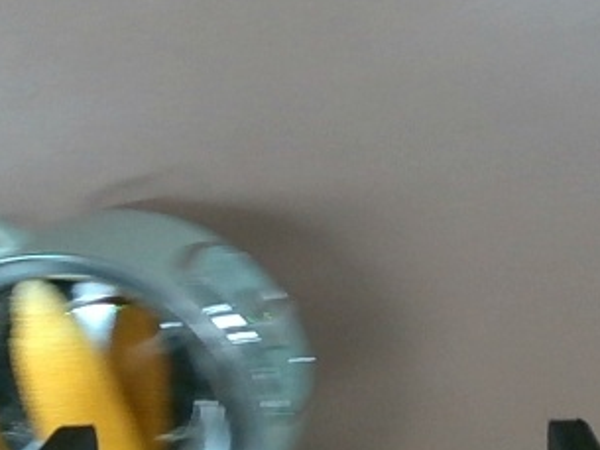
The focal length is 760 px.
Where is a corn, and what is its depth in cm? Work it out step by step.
Location: (65, 378)
Opposite edges: (33, 428), (118, 387)
Size in the image = sqrt((118 - 33)^2 + (428 - 387)^2) = 94 px
Actual size ≈ 5.3 cm
Distance from the camera = focal length * actual size / size in the image = 760 * 5.3 / 94 = 42.9 cm
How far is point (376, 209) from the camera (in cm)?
54.5
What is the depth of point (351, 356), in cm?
55.8
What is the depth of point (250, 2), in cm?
53.4
